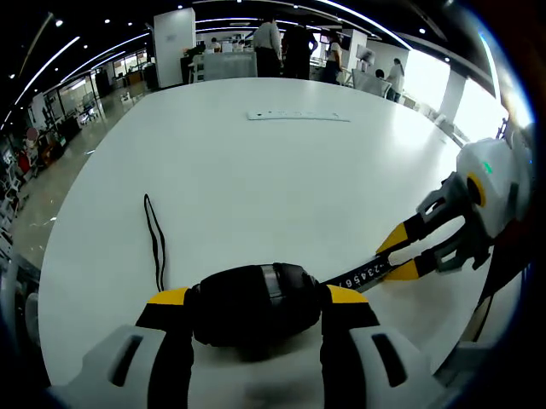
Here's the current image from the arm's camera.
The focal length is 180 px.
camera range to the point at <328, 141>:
34.5 centimeters
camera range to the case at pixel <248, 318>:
7.6 centimeters
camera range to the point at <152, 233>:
18.3 centimeters
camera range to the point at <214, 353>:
11.3 centimeters
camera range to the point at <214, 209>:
21.5 centimeters
